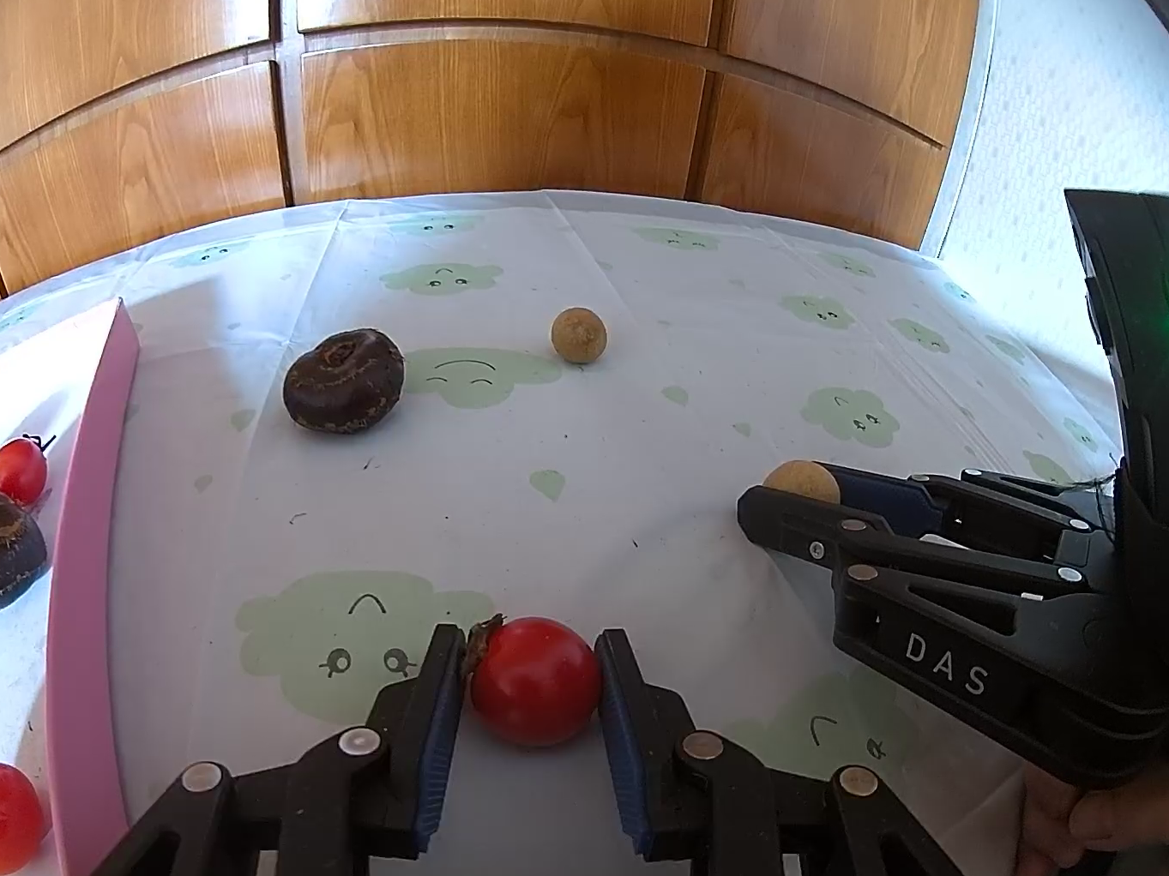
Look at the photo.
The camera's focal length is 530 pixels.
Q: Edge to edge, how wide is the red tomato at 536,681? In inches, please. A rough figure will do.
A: 1 inch, roughly.
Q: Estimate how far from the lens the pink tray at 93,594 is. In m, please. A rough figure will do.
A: It's 0.11 metres away.
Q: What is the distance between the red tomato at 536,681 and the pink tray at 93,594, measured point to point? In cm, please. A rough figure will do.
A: Somewhere around 12 centimetres.
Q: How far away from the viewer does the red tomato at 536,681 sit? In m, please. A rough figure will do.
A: Depth: 0.10 metres.
